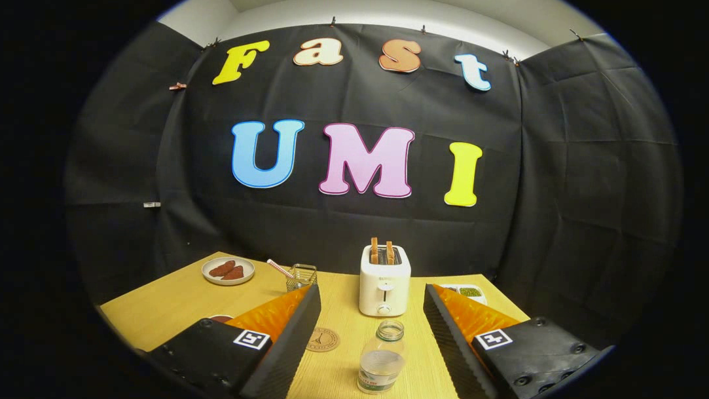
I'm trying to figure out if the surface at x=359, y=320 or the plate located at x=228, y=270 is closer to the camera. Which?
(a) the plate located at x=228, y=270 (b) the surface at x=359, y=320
(b)
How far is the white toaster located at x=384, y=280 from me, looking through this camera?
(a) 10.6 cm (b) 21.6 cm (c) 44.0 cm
(c)
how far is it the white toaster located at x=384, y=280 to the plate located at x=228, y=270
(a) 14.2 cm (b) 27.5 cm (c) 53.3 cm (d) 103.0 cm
(c)
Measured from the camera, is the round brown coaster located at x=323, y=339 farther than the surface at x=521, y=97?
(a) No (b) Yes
(a)
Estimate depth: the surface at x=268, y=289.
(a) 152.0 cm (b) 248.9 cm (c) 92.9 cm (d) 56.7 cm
(d)
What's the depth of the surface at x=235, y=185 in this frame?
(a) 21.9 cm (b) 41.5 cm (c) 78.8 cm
(c)
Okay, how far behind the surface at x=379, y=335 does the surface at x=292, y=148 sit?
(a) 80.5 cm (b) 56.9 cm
(b)
